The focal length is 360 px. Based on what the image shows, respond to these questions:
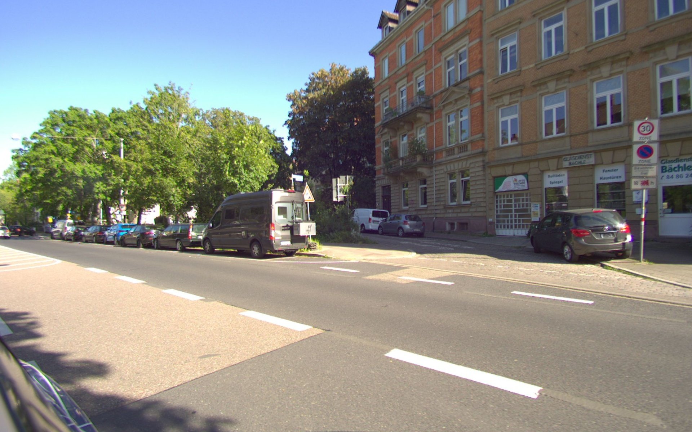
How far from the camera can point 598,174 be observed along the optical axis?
16.7 meters

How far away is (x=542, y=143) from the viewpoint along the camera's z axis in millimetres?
18449

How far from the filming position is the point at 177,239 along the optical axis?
1867 cm

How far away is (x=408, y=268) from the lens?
32.9 feet

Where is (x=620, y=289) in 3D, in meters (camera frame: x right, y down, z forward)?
(5.61, 1.46, 7.22)

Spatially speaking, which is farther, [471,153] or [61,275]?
[471,153]

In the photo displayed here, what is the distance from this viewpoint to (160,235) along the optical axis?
19886 millimetres

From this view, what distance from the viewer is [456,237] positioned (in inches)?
801

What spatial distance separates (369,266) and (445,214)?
14.9 metres

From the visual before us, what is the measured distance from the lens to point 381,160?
105 feet

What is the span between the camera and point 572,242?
36.5ft

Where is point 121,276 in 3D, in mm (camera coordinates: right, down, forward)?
(-5415, 1485, 8879)

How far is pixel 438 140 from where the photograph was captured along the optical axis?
24.7 m

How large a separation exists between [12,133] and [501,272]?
35.6 metres

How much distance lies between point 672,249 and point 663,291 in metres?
6.49

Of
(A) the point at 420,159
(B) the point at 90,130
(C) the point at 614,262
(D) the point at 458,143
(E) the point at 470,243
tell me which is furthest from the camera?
(B) the point at 90,130

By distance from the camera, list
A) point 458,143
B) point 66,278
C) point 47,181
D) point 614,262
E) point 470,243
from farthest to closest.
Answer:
point 47,181 > point 458,143 > point 470,243 > point 614,262 > point 66,278

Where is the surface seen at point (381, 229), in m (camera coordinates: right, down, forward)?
(2.80, 0.96, 24.58)

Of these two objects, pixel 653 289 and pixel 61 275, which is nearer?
pixel 653 289

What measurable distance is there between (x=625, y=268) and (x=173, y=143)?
2514 centimetres

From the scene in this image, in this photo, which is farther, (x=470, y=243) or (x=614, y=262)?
(x=470, y=243)

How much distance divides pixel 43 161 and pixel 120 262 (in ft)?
97.3

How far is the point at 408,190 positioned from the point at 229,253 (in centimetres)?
1671
